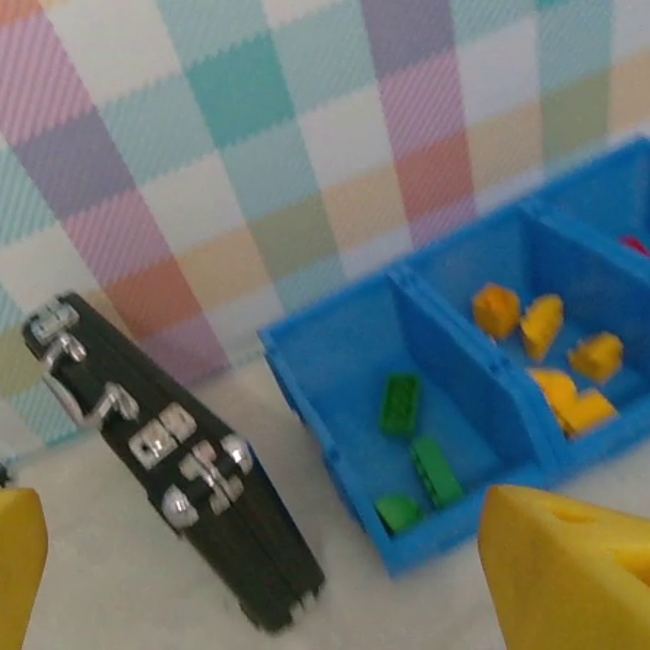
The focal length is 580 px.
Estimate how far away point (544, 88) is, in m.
0.623
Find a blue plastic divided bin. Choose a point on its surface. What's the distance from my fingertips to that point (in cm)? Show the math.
Where the fingertips would meet: pixel (261, 518), depth ~ 9.3 cm
Blue plastic divided bin: pixel (402, 320), depth ~ 59.0 cm
Ahead = object depth - fingertip depth = 59.0 - 9.3 = 49.7 cm
Right of the fingertips ~ 14.9 cm
Down from the fingertips ~ -1.5 cm
Distance = sqrt(ahead**2 + right**2 + down**2) = sqrt(49.7**2 + 14.9**2 + (-1.5)**2) = 51.9 cm
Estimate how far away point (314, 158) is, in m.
0.606
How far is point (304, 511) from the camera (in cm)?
53.5
